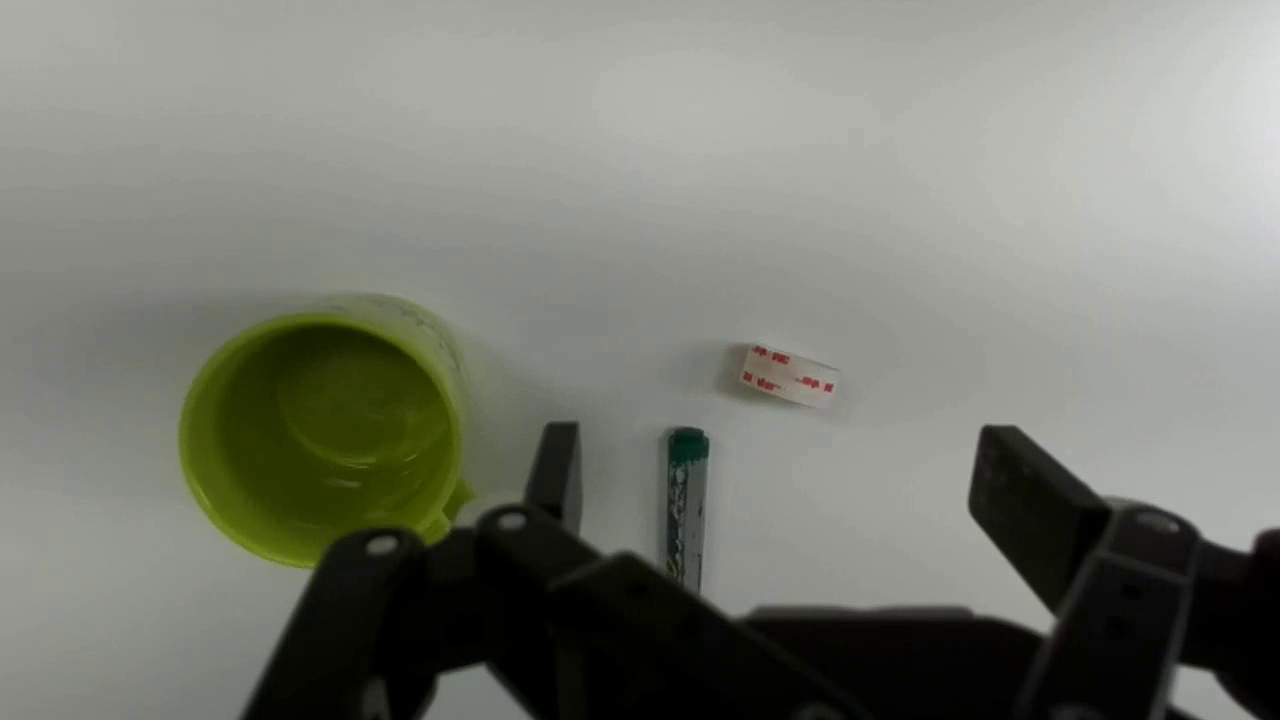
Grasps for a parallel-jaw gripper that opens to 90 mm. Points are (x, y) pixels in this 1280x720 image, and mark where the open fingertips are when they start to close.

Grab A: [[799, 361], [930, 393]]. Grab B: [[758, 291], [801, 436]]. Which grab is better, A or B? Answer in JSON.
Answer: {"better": "B", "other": "finger_hits_object"}

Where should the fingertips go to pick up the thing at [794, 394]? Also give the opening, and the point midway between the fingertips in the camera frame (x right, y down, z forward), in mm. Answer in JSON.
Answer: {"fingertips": [[762, 408], [788, 327]], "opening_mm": 41, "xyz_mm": [63, 2, 350]}

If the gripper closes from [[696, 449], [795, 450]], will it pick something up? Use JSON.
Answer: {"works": false, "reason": "finger_hits_object"}

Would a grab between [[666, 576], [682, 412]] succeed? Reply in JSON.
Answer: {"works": true}

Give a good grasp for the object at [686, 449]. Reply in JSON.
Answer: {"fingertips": [[641, 503], [720, 498]]}

